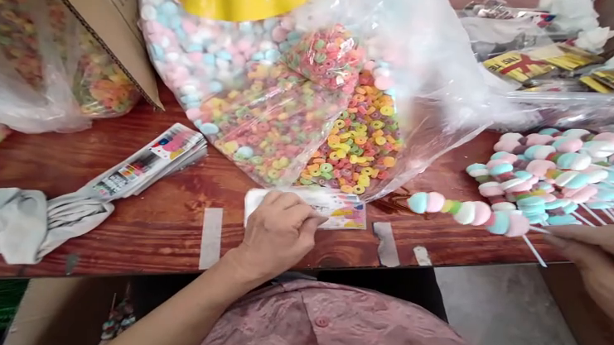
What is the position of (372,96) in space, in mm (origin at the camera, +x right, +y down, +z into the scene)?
(96, -149, 400)

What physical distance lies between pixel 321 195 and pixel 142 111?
0.368m

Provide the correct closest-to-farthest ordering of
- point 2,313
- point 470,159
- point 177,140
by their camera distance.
point 177,140 → point 470,159 → point 2,313

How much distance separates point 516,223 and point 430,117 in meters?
0.177

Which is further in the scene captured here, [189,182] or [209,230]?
[189,182]

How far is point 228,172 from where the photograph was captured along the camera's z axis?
15.15 inches

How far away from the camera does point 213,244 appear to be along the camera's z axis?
13.00 inches

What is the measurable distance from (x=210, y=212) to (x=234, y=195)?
45mm

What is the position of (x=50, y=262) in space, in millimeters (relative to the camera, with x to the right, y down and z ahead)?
(-333, 155, 311)

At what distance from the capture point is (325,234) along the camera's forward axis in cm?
34.6

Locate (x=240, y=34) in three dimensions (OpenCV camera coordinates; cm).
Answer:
(-11.3, -30.5, 43.1)

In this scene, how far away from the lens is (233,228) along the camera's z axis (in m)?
0.344

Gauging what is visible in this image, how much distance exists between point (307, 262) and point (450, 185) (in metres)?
0.256

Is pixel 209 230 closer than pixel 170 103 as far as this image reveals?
Yes

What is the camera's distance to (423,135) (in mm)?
342

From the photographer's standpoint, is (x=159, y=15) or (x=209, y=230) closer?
(x=209, y=230)

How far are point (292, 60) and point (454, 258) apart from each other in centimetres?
41.7

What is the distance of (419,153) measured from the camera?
349 mm

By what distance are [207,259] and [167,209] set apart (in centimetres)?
10.9

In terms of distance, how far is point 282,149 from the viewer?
0.379 meters

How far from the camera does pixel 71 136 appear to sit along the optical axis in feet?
1.314

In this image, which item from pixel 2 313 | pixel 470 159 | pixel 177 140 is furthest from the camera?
pixel 2 313

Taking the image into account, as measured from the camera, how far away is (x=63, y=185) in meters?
0.358
